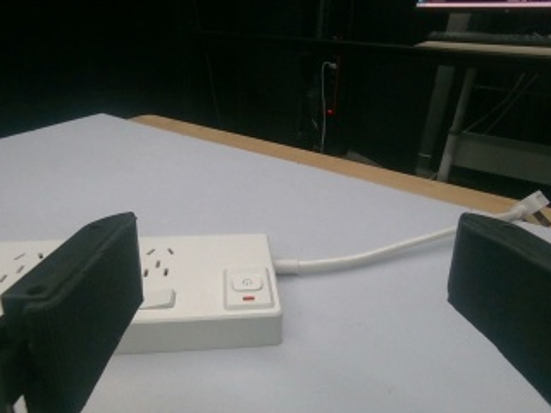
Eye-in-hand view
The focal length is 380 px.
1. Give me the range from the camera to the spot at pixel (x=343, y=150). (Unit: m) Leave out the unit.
2.397
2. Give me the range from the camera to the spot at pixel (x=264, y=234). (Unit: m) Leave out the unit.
0.284
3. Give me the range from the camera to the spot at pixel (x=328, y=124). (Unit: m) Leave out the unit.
2.250
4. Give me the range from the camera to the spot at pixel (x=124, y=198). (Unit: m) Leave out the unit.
0.377
